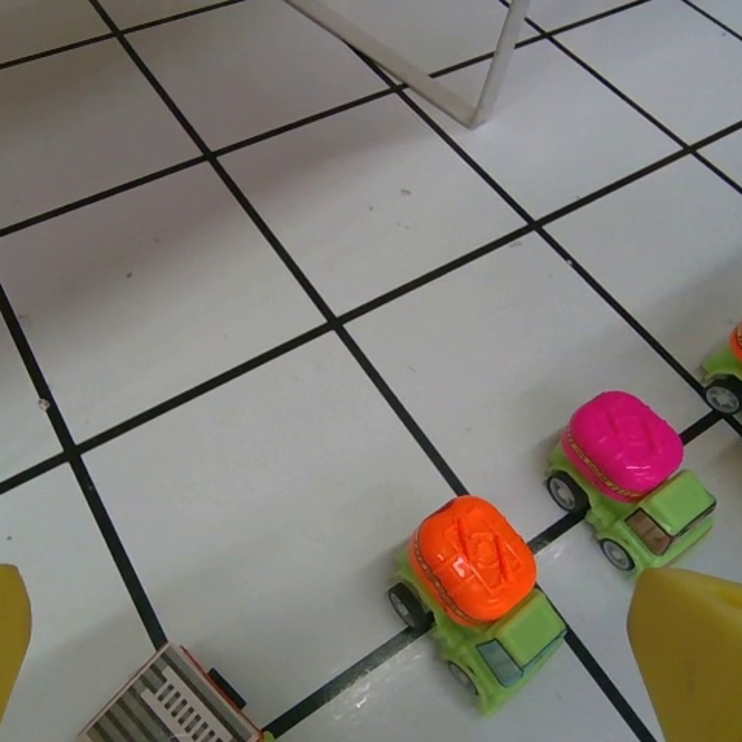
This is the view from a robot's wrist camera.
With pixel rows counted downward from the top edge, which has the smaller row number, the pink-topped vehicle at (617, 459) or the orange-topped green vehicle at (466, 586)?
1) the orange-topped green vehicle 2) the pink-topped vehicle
2
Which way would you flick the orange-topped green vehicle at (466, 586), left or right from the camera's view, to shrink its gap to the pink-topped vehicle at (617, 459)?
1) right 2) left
1
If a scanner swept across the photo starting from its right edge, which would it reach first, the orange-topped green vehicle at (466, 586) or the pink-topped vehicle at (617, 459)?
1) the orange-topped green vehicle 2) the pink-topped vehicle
2
